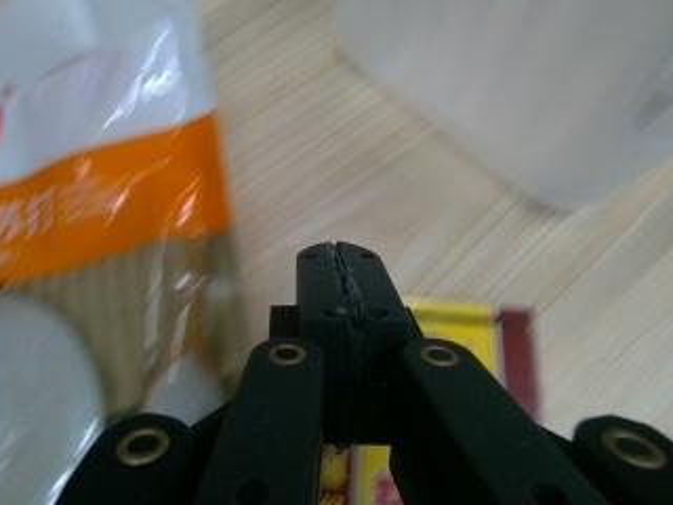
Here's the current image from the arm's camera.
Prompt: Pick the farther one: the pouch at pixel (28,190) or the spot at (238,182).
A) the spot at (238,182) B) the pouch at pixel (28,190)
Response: A

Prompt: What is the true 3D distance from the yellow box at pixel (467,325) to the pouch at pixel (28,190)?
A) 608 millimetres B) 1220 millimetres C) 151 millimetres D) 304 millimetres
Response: C

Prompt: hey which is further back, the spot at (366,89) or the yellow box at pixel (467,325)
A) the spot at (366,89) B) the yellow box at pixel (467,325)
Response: A

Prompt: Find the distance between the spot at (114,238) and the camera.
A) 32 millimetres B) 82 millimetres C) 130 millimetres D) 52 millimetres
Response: C

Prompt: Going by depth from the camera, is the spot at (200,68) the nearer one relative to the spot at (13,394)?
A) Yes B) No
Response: B

